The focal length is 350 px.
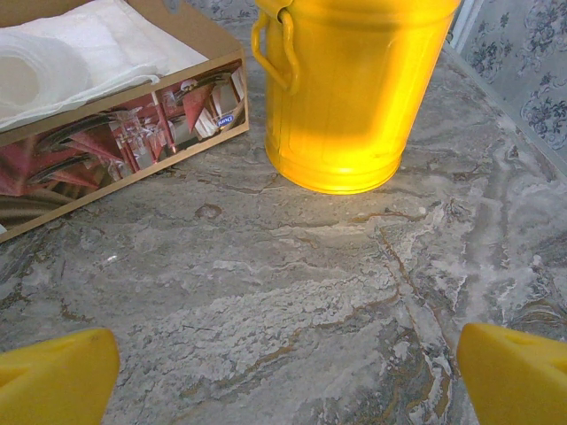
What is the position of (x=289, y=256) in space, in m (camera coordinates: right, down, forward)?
(0.002, 0.022, 0.179)

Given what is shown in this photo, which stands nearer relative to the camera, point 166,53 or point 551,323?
point 551,323

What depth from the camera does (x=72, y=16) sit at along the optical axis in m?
0.29

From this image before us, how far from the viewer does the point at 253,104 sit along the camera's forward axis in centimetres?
26.2

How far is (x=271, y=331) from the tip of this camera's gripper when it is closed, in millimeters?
64

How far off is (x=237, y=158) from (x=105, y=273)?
0.338ft

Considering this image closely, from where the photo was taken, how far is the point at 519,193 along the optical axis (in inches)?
8.57

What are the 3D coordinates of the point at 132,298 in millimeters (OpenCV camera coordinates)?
(-71, 40, 161)

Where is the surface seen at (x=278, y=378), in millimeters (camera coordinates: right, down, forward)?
(-2, 68, 142)

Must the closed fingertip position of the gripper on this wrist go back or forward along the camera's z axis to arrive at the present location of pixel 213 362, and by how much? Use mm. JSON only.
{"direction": "forward", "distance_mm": 51}

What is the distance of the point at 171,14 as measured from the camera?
0.869 ft

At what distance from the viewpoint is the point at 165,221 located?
0.19 metres

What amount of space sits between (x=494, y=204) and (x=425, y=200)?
0.04 metres

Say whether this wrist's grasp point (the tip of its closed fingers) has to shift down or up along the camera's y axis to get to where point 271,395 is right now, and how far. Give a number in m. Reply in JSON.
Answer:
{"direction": "down", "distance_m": 0.038}

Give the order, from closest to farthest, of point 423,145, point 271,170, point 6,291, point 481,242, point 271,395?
point 271,395 < point 6,291 < point 481,242 < point 271,170 < point 423,145

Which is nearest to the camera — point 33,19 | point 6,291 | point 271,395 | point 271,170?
point 271,395

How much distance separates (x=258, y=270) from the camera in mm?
173

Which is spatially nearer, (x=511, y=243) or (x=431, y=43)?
(x=431, y=43)

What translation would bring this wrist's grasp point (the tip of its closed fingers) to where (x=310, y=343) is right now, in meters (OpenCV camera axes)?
(0.010, 0.022, 0.058)

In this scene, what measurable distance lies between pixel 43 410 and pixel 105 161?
14.0cm

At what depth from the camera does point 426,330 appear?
0.16m

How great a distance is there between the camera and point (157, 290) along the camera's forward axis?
0.16m

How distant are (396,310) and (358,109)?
0.10 m

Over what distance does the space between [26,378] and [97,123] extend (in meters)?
0.13

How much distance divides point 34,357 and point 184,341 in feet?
0.26

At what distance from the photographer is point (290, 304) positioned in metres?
0.16

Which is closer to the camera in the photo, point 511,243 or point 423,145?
point 511,243
